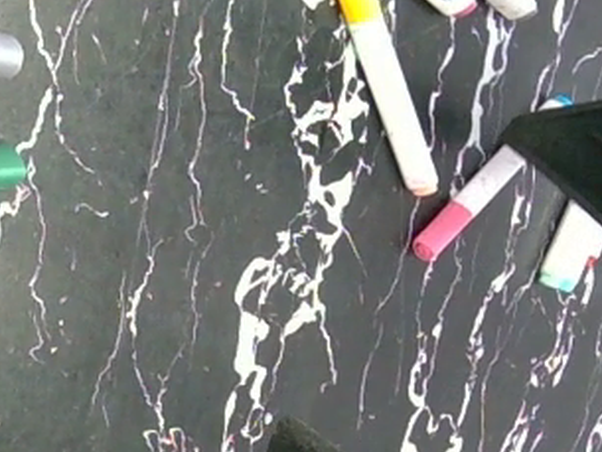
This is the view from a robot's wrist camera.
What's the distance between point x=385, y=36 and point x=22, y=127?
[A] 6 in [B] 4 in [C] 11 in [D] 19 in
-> A
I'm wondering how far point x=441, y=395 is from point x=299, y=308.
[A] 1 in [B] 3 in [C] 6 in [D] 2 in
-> C
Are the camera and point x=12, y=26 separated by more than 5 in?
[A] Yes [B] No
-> A
